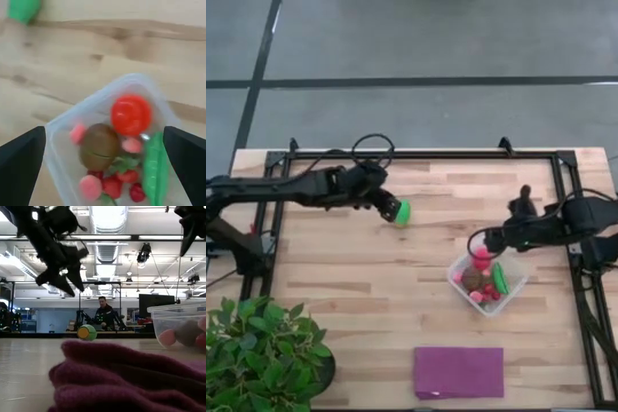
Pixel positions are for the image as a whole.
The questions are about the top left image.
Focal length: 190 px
So is the red ball seen at (131,114) left of the fingers, or right of them?
[1] right [2] left
1
How far does the camera sit from the red ball seen at (131,114)?
[1] 10.2 cm [2] 22.5 cm
2
